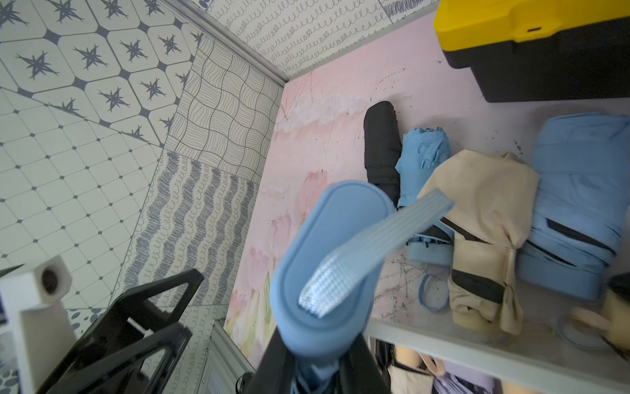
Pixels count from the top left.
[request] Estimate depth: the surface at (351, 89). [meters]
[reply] 0.503 meters
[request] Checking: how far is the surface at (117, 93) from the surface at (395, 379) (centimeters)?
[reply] 70.0 centimeters
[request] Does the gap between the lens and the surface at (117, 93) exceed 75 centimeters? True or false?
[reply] False
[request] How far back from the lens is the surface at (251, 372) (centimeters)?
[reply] 50.9 centimeters
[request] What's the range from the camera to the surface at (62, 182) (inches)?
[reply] 17.7 inches
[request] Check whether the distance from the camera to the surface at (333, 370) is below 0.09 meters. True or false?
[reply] True
